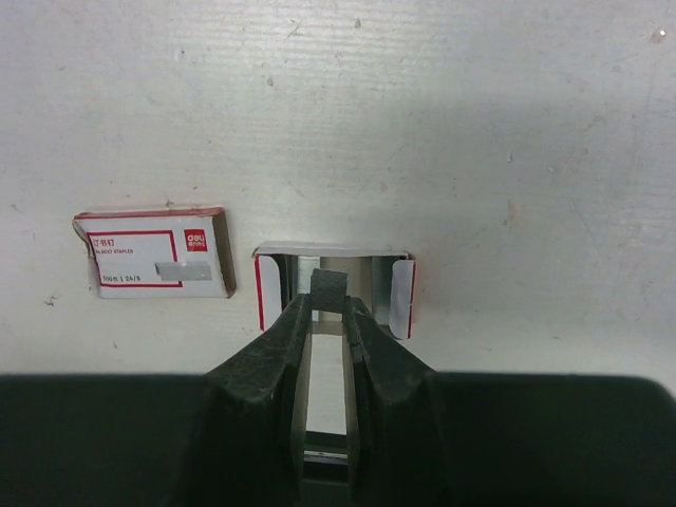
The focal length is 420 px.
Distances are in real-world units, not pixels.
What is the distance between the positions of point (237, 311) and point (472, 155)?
127 millimetres

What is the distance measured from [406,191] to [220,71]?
8.9cm

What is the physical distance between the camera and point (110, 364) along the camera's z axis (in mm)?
222

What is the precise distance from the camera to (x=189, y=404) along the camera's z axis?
3.2 cm

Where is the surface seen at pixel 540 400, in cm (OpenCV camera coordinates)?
(1.6, 1.1, 3.1)

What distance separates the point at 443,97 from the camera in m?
0.158

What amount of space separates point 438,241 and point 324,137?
2.55 inches

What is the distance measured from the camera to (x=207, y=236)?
176mm

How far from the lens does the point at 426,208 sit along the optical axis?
17.4cm

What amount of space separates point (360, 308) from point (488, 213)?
7.8 centimetres

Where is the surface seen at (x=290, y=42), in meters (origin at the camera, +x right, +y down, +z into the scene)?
(-0.017, -0.080, 0.158)

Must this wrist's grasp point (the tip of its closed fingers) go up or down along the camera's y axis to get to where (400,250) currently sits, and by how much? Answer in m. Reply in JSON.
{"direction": "up", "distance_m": 0.019}

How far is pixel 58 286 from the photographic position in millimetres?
208

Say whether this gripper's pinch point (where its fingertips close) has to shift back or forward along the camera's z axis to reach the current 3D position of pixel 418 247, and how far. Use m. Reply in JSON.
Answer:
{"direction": "forward", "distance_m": 0.031}

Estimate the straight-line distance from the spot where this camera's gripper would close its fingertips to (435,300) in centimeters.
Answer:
6.1

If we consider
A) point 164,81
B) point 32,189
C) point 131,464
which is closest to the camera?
point 131,464

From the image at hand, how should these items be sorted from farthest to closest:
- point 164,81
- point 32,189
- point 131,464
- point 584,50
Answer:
1. point 32,189
2. point 164,81
3. point 584,50
4. point 131,464

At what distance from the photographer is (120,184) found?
186mm

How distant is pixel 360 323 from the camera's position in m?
0.111

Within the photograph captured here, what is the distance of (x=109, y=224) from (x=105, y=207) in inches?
0.56

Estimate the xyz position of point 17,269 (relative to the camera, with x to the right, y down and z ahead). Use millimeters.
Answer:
(-161, 9, 208)

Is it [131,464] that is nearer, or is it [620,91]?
[131,464]

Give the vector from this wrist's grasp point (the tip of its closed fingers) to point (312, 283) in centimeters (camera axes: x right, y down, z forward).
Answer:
(-0.6, -0.7, 0.2)

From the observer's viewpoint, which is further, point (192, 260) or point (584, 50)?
point (192, 260)

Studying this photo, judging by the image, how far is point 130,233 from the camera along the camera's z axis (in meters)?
0.181

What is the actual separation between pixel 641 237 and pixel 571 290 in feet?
0.111
